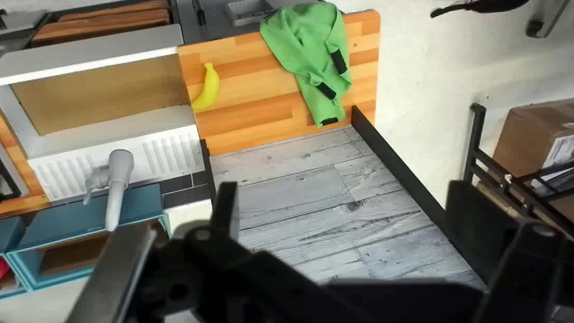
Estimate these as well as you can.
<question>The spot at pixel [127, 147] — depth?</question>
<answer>Close to 76.3 centimetres.</answer>
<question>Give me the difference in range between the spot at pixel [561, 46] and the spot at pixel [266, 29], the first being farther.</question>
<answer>The spot at pixel [561, 46] is 79.9 centimetres farther back.</answer>
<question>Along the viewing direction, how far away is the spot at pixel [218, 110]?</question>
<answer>The spot at pixel [218, 110] sits about 75.9 centimetres away.</answer>
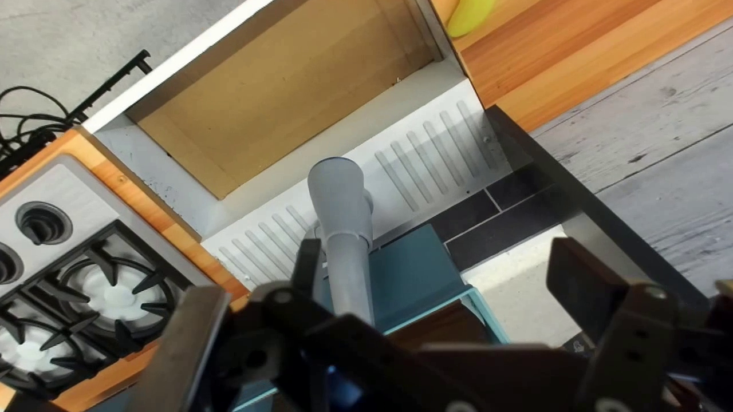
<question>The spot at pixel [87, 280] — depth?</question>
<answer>Close to 44.9 centimetres.</answer>
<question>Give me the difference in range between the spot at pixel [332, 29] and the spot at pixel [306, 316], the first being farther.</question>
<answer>The spot at pixel [332, 29] is 34.4 centimetres farther back.</answer>
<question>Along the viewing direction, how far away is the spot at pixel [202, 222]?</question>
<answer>The spot at pixel [202, 222] sits about 49.5 centimetres away.</answer>
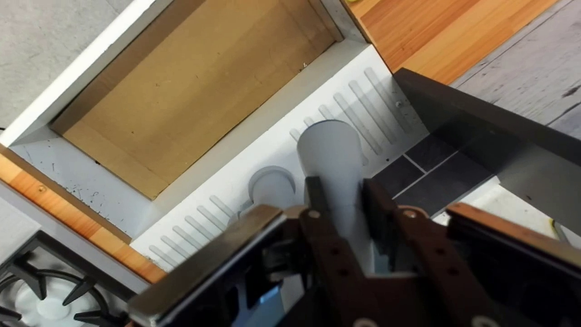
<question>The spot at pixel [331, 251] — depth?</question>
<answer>Close to 9.8 centimetres.</answer>
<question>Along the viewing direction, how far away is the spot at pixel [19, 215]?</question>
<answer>The spot at pixel [19, 215] sits about 32.8 centimetres away.</answer>
